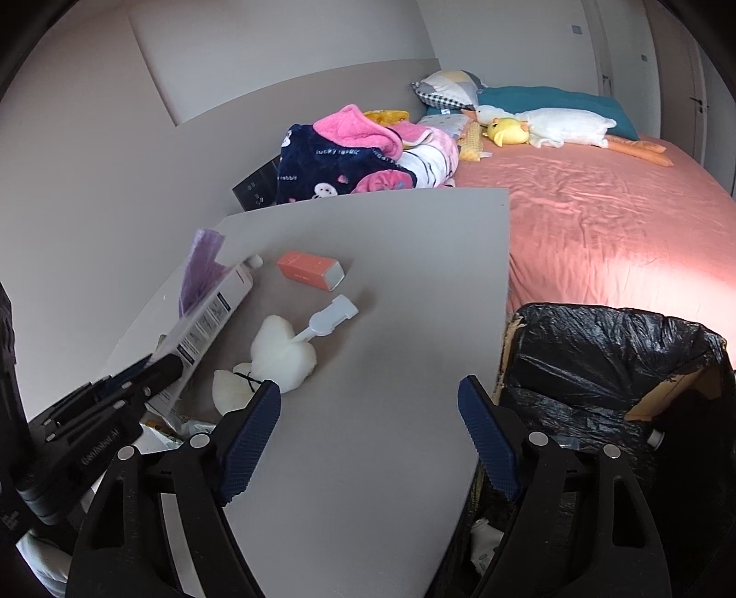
<question>Wider than 6 cm? I mean the small orange box. Return a boolean.</question>
<answer>False</answer>
<question>Give the depth of the small orange box relative to the camera. Use a full sentence.</question>
<answer>The small orange box has a depth from the camera of 21.6 cm.</answer>
<question>Depth reading at the pink sheet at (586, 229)? Use a full sentence.</question>
<answer>Looking through the camera, the pink sheet is about 56.4 cm away.</answer>
